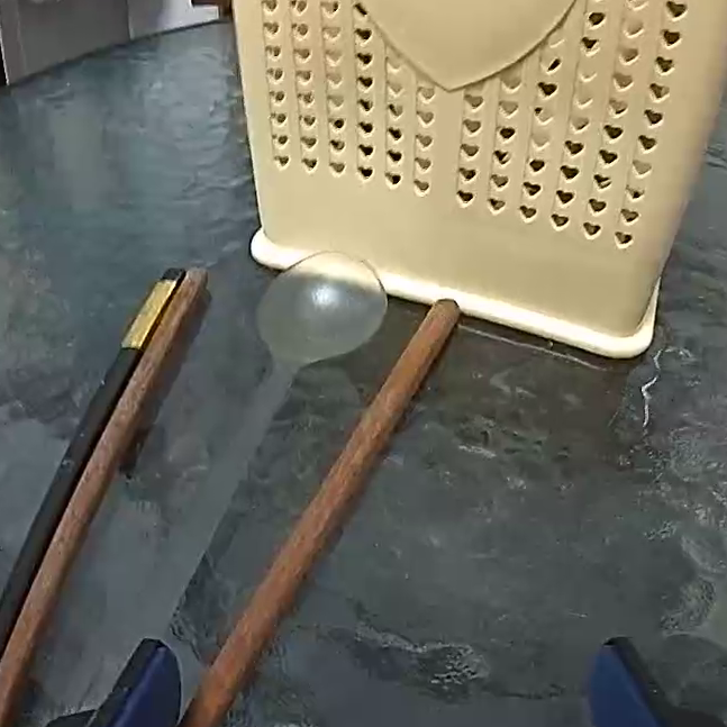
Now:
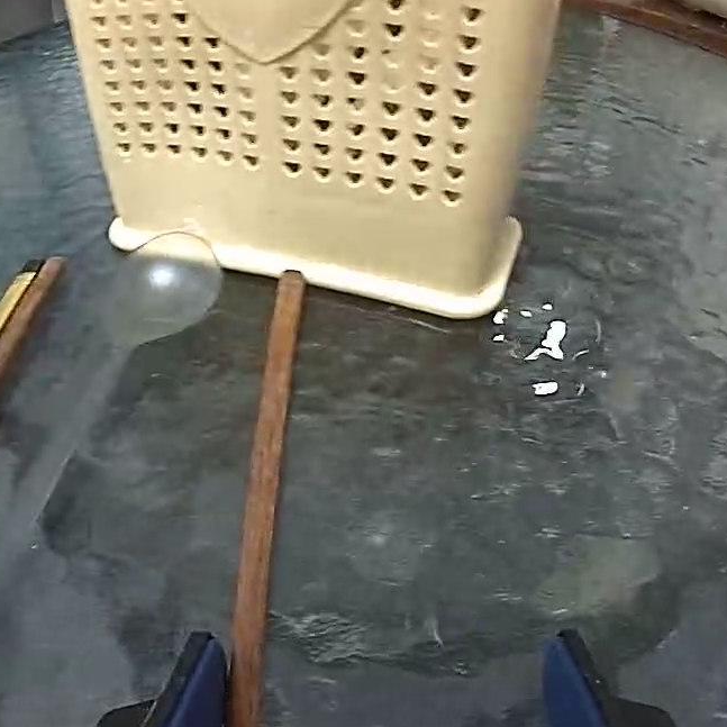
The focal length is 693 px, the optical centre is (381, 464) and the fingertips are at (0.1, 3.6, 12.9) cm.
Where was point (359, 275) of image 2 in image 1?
[518, 309]
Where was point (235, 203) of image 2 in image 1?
[397, 227]
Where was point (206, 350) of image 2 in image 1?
[367, 374]
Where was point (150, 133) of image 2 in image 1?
[312, 148]
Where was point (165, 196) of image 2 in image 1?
[321, 214]
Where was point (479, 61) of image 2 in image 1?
[666, 110]
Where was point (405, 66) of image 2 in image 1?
[593, 108]
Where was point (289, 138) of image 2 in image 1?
[465, 167]
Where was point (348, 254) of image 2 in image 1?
[510, 287]
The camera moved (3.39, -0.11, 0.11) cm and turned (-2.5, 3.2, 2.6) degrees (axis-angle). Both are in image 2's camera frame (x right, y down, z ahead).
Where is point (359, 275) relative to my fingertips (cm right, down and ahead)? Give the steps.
Match in image 1: (518, 309)
Lens distortion: small
With the camera's turn undone = (518, 309) rotated by (2.5, -3.2, -2.6) degrees = (472, 273)
Parallax in x = 472 - 359 = 113 px
Pixels from centre = 472 - 381 = 91 px
Depth = (focal length * move right - pixels from centre * move ahead) / parallax = (693 * 3.39 - 91 * 0.11) / 113 = (2349.27 - 10.01) / 113 = 2339.26 / 113 = 20.7 cm
Right of the camera ≈ -0.7 cm
Down from the camera ≈ -5.8 cm
Offset = (right, down, depth) - fingertips = (-0.7, -5.8, 20.7) - (0.1, 3.6, 12.9) = (-0.8, -9.4, 7.8) cm
Between the fingers? no
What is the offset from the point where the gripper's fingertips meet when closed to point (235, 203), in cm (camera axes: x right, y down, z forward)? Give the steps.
Match in image 1: (397, 227)
Lens distortion: too large to triangulate
Depth ≈ 19.3 cm
Right of the camera ≈ -4.4 cm
Down from the camera ≈ -7.8 cm
Offset = (right, down, depth) - fingertips = (-4.4, -7.8, 19.3) - (0.1, 3.6, 12.9) = (-4.5, -11.4, 6.4) cm
Between the fingers? no
